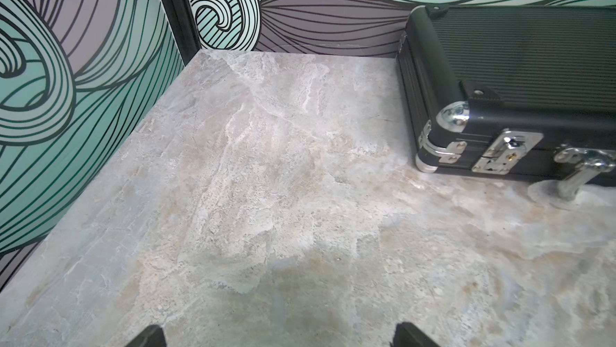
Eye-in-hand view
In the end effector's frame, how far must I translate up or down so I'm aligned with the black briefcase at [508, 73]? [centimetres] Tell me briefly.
It's 8.8 cm up.
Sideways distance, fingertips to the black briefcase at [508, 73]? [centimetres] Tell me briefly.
About 19.0 cm to the right, I think.
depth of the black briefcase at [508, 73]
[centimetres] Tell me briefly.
It's about 19.3 cm away.
